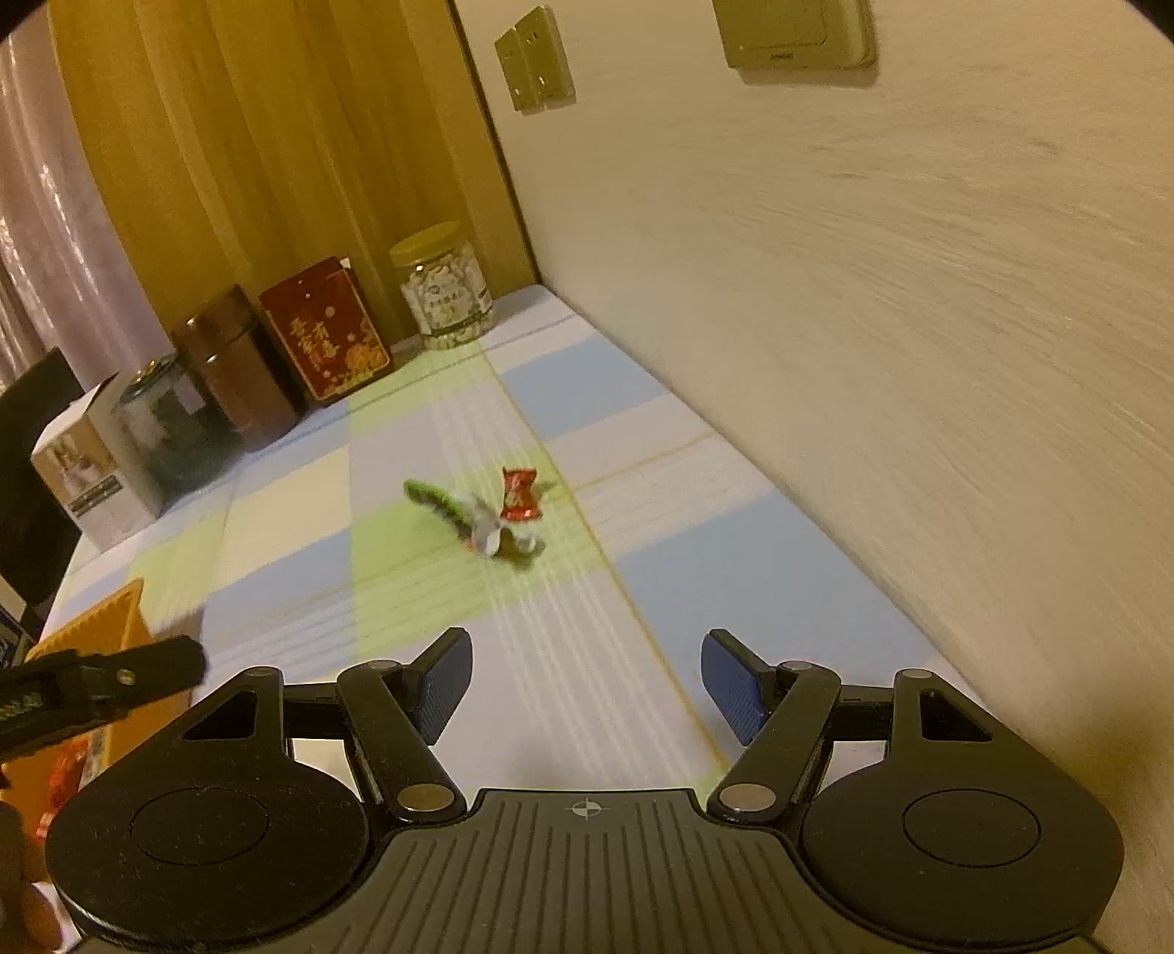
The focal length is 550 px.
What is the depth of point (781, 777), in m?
0.06
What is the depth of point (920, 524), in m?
0.22
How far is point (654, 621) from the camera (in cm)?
29.5
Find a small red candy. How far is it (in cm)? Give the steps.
Position in the image: (519, 505)
Edge pixels: (521, 521), (522, 468)
Size in pixels = sqrt((522 - 521)^2 + (521 - 468)^2) = 53 px
Physical size: about 3.8 cm
Depth = focal length * physical size / size in pixels = 550 * 3.8 / 53 = 39.4 cm
